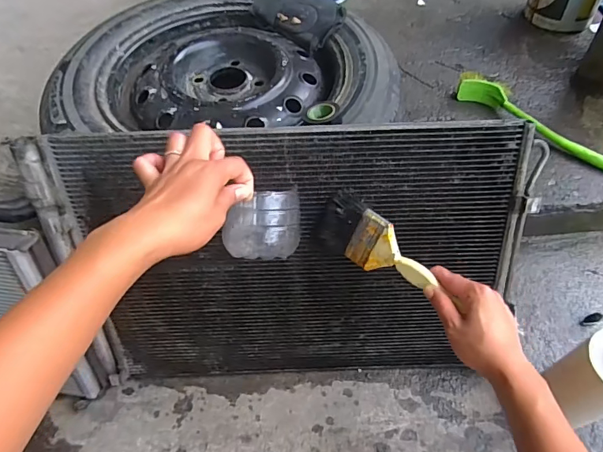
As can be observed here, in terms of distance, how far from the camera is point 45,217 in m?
0.534

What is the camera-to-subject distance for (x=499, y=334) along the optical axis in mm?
394

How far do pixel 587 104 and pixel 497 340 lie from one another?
71.2 cm

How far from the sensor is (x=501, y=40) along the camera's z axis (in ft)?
3.317

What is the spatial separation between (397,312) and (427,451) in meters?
0.194

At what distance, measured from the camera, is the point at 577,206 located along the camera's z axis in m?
0.709

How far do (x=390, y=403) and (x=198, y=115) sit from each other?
1.678 ft

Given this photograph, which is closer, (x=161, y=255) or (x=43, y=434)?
(x=161, y=255)

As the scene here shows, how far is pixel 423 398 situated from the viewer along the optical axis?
2.041 ft

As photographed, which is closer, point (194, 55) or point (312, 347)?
point (312, 347)

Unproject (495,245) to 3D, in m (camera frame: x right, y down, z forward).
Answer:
(0.248, 0.025, 0.530)

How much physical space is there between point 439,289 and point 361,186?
14.9cm

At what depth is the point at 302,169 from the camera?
19.52 inches

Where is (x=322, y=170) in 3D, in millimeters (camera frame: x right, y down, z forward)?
(25, -64, 496)

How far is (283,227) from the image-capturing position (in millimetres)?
425

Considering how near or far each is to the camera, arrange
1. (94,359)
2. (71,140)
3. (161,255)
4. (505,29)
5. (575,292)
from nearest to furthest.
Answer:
(161,255), (71,140), (94,359), (575,292), (505,29)

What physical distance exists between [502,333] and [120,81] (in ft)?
2.227

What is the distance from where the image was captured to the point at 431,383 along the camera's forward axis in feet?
2.080

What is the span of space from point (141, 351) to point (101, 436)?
0.412 ft

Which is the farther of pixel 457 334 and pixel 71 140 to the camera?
pixel 71 140

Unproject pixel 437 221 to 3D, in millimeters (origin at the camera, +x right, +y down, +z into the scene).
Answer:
(170, -5, 520)

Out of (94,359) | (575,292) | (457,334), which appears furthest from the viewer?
(575,292)

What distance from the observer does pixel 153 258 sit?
31.9 centimetres
